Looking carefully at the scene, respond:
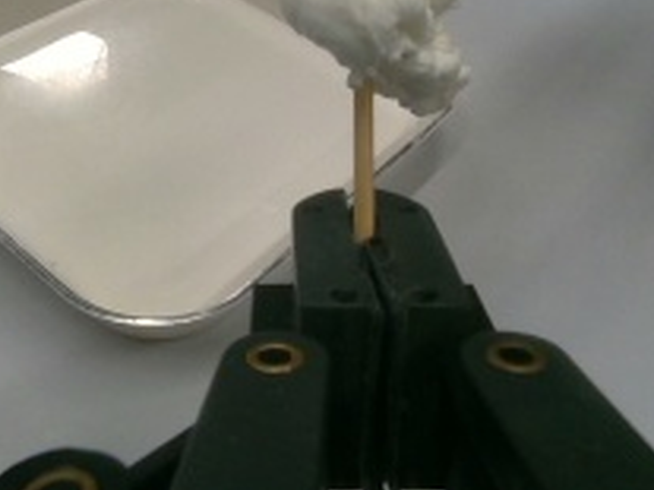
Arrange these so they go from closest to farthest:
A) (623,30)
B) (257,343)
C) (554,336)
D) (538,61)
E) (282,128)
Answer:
(257,343), (554,336), (282,128), (538,61), (623,30)

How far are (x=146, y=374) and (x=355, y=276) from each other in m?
0.095

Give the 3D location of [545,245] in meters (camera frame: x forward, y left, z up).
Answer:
(0.214, -0.066, 0.000)

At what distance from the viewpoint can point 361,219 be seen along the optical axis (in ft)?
0.320

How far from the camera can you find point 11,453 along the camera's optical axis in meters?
0.148

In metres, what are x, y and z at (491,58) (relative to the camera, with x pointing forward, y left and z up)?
(0.273, -0.065, 0.074)

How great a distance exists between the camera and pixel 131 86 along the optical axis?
0.226 metres

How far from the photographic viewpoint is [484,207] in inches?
8.65

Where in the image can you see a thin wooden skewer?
[364, 143]

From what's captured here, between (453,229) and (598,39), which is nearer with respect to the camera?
(453,229)

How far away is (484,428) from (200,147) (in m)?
0.164

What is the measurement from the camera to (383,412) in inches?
3.25

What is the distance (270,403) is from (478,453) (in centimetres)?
2.1

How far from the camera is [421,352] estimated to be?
3.13 inches

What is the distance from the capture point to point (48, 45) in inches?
9.18

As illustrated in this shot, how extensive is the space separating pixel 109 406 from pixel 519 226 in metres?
0.132

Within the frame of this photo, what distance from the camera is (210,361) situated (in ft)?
0.558
